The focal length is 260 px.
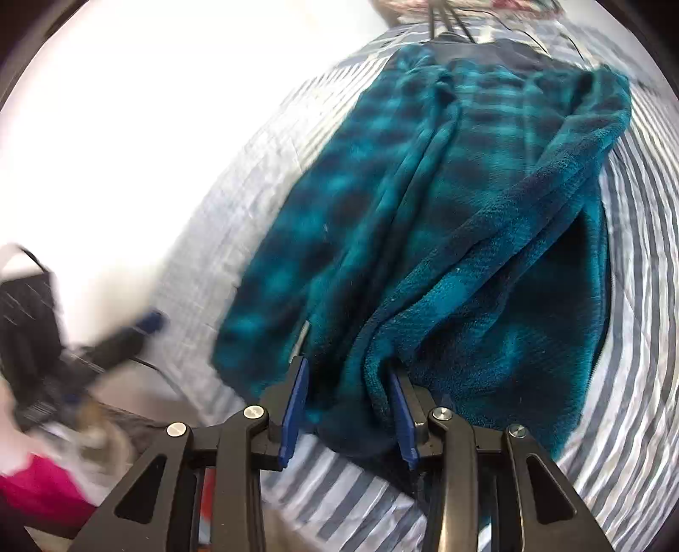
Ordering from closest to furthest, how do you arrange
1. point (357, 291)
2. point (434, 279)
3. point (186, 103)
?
point (434, 279) < point (357, 291) < point (186, 103)

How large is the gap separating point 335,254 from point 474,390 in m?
0.138

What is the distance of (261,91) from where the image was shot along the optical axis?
48.6 cm

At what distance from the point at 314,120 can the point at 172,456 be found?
1.561 ft

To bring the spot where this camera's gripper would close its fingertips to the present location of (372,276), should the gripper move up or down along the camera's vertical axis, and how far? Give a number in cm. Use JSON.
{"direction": "up", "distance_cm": 4.7}

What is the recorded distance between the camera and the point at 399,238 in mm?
178

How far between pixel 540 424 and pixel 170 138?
2.201ft

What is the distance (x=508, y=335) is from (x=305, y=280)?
15.0 centimetres

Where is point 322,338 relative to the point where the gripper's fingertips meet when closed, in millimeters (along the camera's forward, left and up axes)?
(23, 11, 9)

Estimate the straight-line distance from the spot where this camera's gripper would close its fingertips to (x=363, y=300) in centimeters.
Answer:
4.9

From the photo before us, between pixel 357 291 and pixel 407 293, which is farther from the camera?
pixel 357 291

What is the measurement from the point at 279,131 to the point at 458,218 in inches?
16.29

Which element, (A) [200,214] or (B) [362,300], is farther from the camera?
(A) [200,214]

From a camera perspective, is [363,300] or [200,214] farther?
[200,214]

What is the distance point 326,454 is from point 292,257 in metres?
0.161

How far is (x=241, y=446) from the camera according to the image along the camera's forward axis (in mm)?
60

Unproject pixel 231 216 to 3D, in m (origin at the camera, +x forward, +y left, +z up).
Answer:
(0.359, 0.162, 0.113)

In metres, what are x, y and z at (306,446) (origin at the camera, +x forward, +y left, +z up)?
(0.170, 0.024, -0.115)

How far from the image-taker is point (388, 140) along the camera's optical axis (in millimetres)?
234

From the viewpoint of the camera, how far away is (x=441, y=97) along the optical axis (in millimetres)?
225

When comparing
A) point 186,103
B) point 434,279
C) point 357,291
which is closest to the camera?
point 434,279

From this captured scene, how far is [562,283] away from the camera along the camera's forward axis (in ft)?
0.389

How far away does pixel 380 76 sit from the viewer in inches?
12.08

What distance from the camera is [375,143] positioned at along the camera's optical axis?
0.240m

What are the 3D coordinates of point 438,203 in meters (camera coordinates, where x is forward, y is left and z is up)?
(0.182, -0.076, 0.068)

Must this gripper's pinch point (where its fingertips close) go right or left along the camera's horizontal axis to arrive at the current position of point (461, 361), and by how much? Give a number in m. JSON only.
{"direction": "right", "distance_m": 0.063}

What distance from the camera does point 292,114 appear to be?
0.440 meters
